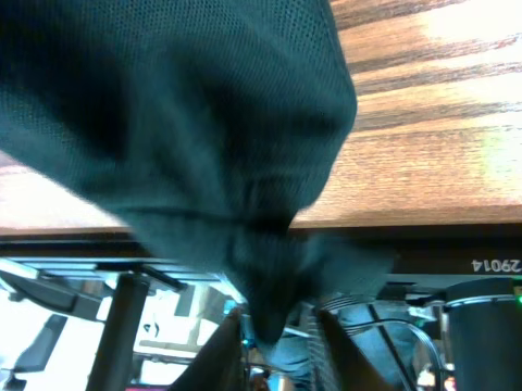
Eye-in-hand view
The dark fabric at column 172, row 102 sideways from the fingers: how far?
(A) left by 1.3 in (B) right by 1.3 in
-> A
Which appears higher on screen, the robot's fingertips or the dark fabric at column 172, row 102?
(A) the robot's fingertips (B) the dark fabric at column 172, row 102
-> B
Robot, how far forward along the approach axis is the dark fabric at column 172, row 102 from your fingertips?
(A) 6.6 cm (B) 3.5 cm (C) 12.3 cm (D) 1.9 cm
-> B
